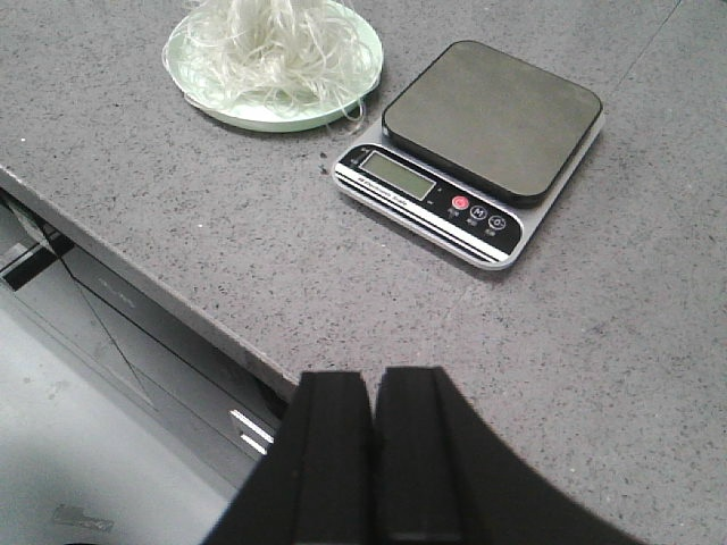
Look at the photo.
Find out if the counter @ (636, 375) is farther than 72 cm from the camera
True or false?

false

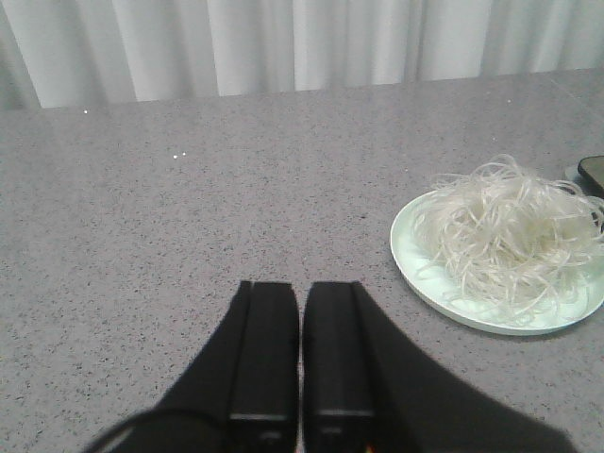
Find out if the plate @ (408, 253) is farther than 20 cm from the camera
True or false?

true

